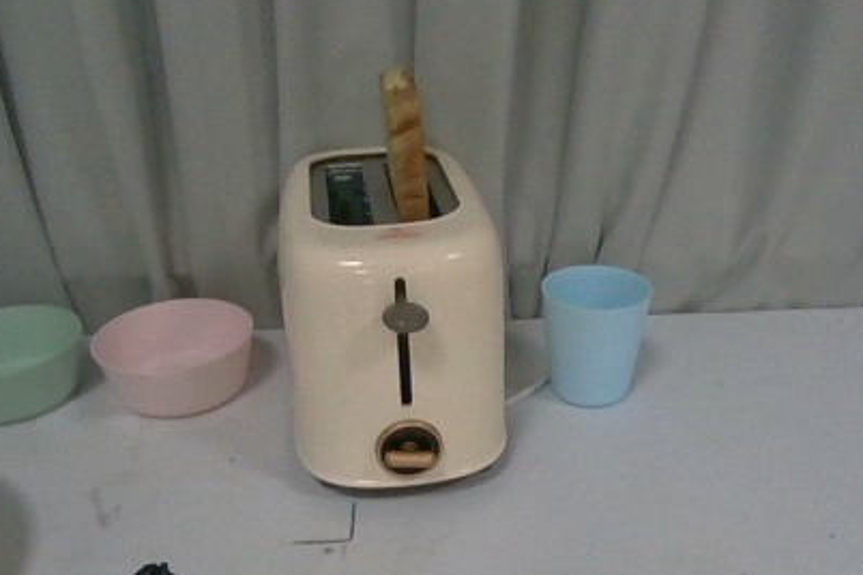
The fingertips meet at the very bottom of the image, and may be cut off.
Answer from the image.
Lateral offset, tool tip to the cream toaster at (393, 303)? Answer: Around 2.1 cm left.
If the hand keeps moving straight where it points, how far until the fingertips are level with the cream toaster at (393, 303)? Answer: 34.5 cm from the fingertips.
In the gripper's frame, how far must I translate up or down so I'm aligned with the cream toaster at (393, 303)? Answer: Move the gripper 12.8 cm down.
